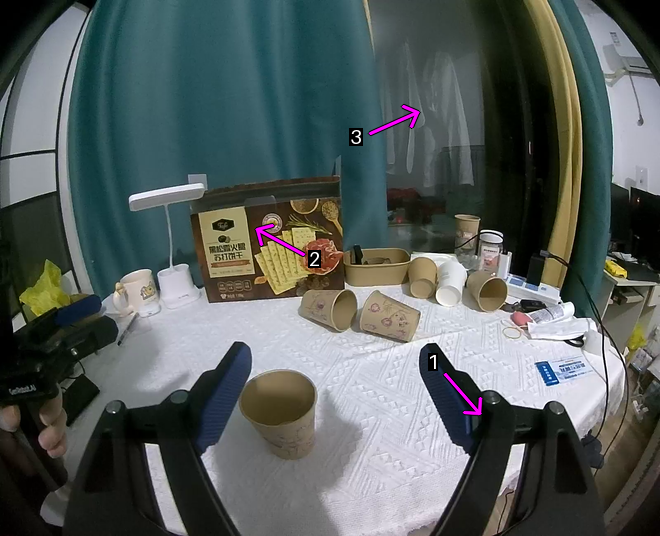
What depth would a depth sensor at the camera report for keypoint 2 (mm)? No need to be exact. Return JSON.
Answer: {"estimate_mm": 502}
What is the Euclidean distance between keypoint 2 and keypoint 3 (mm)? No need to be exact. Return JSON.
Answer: {"estimate_mm": 1143}
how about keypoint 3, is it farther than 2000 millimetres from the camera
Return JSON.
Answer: {"estimate": false}
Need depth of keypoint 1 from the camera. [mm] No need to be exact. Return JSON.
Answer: {"estimate_mm": 62}
